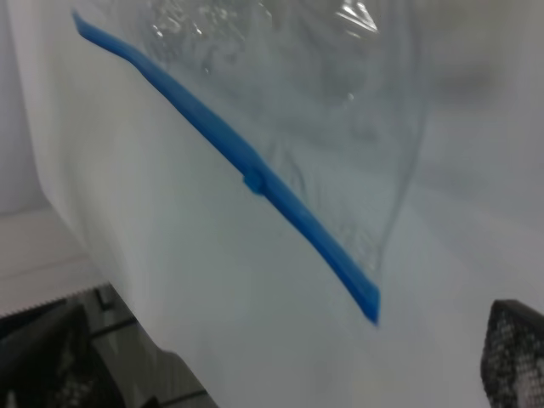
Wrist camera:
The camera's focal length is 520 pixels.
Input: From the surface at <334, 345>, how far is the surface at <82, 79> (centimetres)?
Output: 32.9
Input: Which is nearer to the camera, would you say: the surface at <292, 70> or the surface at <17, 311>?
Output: surface at <292, 70>
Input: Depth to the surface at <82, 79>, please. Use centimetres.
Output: 44.1
